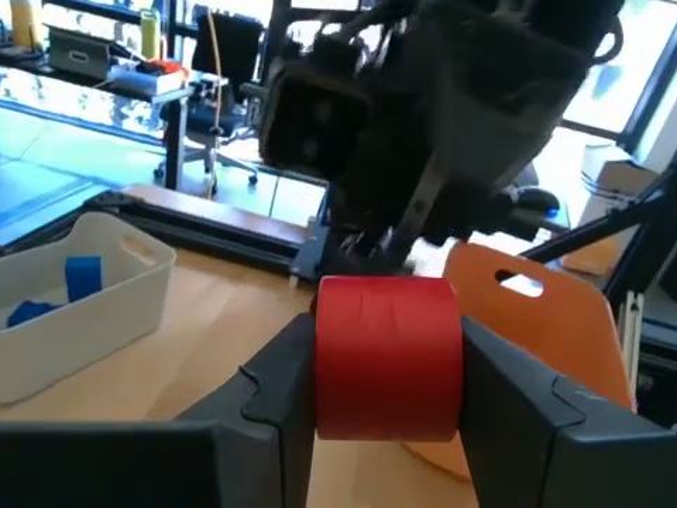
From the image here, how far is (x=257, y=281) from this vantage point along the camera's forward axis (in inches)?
24.60

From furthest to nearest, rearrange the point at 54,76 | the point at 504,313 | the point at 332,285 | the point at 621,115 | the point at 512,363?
the point at 621,115 > the point at 54,76 > the point at 504,313 > the point at 332,285 > the point at 512,363

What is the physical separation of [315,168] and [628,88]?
12.140 ft

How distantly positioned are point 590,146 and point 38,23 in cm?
335.1

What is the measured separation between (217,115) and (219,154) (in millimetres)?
722

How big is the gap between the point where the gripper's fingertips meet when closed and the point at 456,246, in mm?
485

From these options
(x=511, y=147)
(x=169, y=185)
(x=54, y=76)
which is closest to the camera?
(x=511, y=147)

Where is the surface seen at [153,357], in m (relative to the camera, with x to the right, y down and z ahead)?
(-0.191, 0.107, 0.467)

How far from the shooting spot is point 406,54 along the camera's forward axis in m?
0.19

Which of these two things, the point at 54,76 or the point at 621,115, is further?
the point at 621,115

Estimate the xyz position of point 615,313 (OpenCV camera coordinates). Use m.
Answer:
(0.362, 0.078, 0.587)

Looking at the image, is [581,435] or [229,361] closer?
[581,435]

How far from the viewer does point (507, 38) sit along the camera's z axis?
161mm

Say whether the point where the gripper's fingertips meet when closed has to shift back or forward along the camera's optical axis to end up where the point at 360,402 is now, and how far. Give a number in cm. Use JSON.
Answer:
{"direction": "back", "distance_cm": 1.9}

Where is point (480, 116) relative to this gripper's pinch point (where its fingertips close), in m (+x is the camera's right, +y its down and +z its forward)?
(0.043, -0.072, 0.062)

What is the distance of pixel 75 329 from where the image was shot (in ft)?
1.32

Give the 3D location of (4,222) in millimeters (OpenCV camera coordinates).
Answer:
(-1646, -157, 2238)

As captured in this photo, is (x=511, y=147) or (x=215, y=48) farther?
(x=215, y=48)

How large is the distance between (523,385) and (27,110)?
420.7cm

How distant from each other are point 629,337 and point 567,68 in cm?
51.6

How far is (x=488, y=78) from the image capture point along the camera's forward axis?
16.7cm

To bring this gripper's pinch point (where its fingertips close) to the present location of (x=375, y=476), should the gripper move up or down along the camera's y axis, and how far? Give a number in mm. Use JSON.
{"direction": "down", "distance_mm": 176}

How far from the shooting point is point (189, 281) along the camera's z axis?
59.4 cm

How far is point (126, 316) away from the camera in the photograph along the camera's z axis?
0.45m

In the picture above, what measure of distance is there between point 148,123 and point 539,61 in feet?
12.05

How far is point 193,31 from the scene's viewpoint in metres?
3.13

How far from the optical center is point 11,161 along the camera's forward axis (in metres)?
2.85
